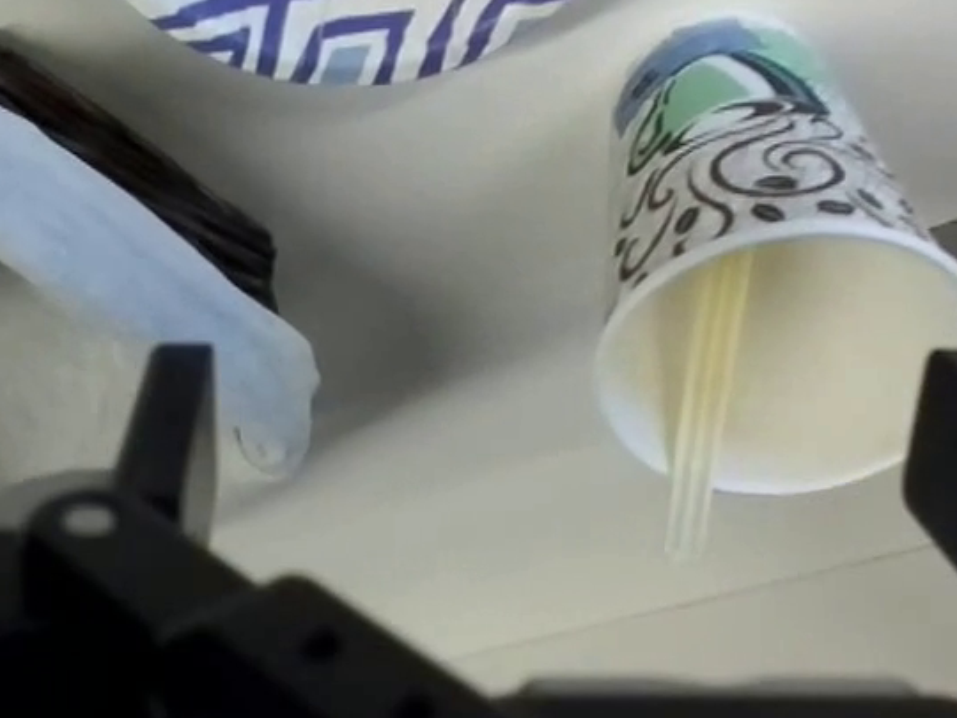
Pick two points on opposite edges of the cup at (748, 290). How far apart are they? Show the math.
Physical span ≈ 12.1 cm
Edge pixels: (617, 103), (877, 473)
Span in the image = sqrt((877 - 617)^2 + (473 - 103)^2) = 452 px
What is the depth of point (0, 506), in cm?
47.5
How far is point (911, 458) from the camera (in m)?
0.16
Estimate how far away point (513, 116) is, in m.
0.39
